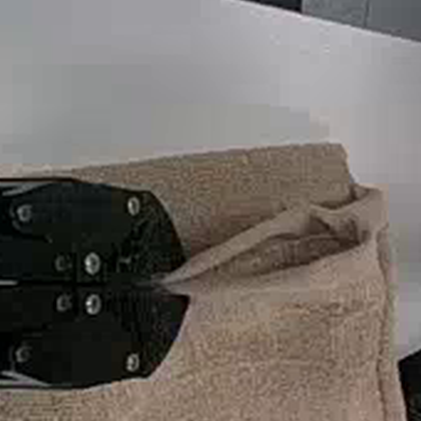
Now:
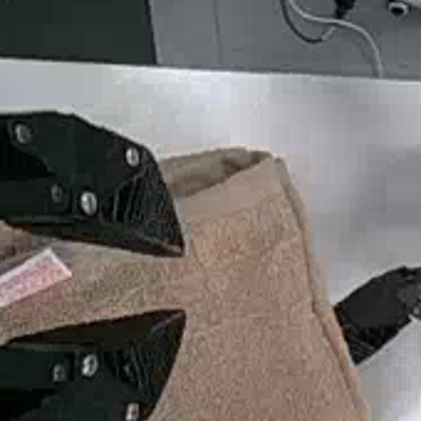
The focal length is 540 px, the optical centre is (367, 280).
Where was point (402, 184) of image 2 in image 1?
out of view
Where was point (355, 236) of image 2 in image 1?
out of view
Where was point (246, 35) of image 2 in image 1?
out of view
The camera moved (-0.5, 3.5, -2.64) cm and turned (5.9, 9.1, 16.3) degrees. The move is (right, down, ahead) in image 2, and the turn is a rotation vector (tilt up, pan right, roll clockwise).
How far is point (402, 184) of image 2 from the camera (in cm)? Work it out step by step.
Same point in image 1: out of view, so can't triangulate
Depth by eye ≈ 40.5 cm
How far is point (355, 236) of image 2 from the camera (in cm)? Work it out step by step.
Same point in image 1: out of view, so can't triangulate
Depth by eye ≈ 37.8 cm
